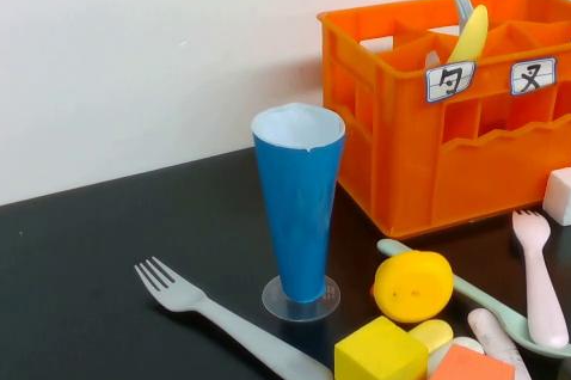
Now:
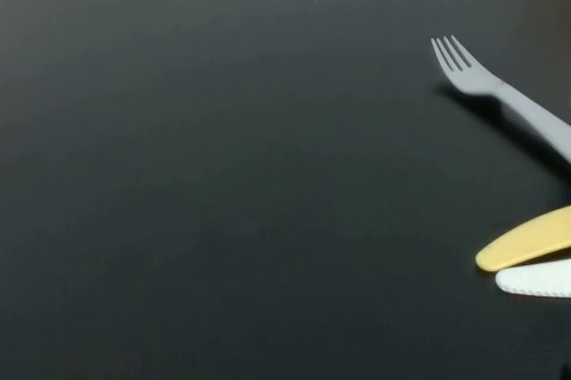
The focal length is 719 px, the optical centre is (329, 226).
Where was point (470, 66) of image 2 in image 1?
[173, 281]
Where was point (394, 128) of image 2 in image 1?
[115, 365]
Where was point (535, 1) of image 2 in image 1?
[223, 193]
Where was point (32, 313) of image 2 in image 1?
out of view
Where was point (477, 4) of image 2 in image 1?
[173, 206]
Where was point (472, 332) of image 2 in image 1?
out of view
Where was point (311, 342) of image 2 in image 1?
out of view
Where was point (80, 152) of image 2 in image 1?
out of view
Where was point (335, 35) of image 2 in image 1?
[45, 271]
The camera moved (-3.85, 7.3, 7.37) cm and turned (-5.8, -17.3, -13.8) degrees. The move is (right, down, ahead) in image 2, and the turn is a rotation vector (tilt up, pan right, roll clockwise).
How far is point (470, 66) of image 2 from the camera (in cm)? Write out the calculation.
Same point in image 1: (173, 281)
Lens distortion: small
Without the rotation = (173, 281) rotated by (5.8, 17.3, 13.8) degrees = (391, 196)
Disparity in y = 196 − 66 = 130 px
Pixels from centre = 196 − 226 = -30 px
Depth = (focal length × move down − pixels from centre × move ahead) ÷ disparity = (719 × 7.3 − (-30) × 7.37) ÷ 130 = (5248.7 − (-221.1)) ÷ 130 = 5469.8 ÷ 130 = 42.1 cm
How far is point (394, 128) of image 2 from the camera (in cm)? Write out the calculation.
Same point in image 1: (115, 365)
Lens distortion: small
Without the rotation = (115, 365) rotated by (5.8, 17.3, 13.8) degrees = (321, 260)
Disparity in y = 260 − 128 = 132 px
Pixels from centre = 260 − 226 = 34 px
Depth = (focal length × move down − pixels from centre × move ahead) ÷ disparity = (719 × 7.3 − 34 × 7.37) ÷ 132 = (5248.7 − 250.58) ÷ 132 = 4998.12 ÷ 132 = 37.9 cm
